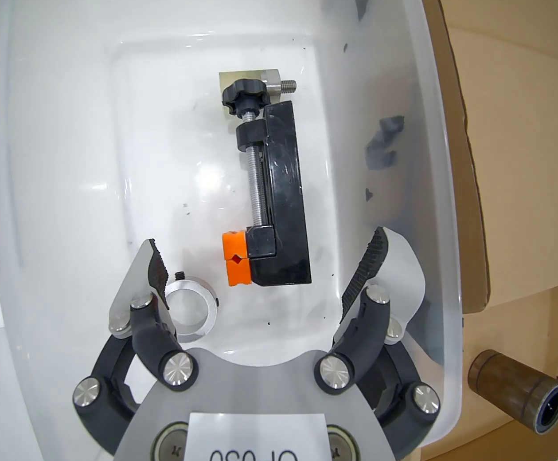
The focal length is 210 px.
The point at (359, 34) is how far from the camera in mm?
about 137 millimeters
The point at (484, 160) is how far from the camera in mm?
about 153 millimeters
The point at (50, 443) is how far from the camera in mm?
about 155 millimeters
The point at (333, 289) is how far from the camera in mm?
about 192 millimeters
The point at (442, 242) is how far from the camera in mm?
about 108 millimeters
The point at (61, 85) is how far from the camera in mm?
about 151 millimeters
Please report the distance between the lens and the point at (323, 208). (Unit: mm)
about 189 millimeters
